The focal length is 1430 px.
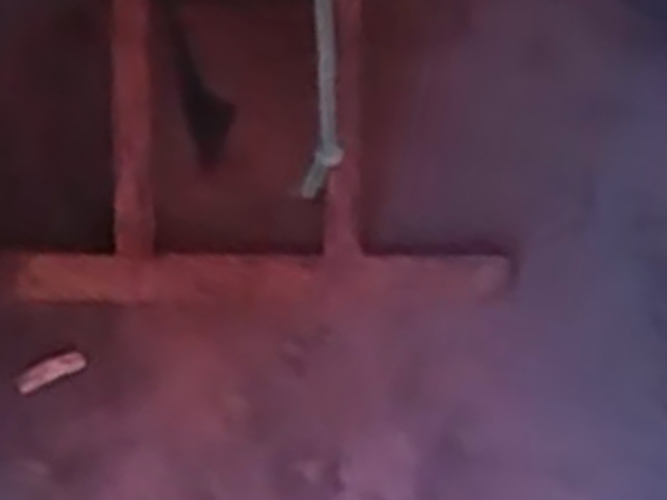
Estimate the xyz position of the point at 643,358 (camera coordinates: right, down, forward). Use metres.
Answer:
(0.170, 0.059, 0.799)

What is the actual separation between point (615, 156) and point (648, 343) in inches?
5.45

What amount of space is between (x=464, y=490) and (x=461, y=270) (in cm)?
12.8

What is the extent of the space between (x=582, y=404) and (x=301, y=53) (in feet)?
0.880

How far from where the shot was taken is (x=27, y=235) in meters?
0.861

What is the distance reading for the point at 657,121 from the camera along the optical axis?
92.1cm

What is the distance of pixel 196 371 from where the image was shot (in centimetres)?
76.9

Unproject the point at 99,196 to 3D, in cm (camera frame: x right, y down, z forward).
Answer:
(-14.6, -3.3, 88.1)

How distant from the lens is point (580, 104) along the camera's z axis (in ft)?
2.980

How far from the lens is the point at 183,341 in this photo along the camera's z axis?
2.556 ft

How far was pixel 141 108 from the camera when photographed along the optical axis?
77.5cm

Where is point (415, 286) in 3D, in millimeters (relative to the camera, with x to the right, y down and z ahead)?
(45, 20, 791)

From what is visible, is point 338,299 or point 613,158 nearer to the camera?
point 338,299

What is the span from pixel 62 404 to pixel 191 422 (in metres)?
0.070

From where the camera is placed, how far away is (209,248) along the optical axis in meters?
0.817

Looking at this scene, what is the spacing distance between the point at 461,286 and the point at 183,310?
0.506 feet

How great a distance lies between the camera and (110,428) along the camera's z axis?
0.745 meters

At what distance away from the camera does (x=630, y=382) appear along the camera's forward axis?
0.787 meters

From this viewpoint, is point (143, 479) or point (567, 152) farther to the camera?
point (567, 152)

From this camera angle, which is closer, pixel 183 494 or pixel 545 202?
pixel 183 494

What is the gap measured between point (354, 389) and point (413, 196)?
124 mm
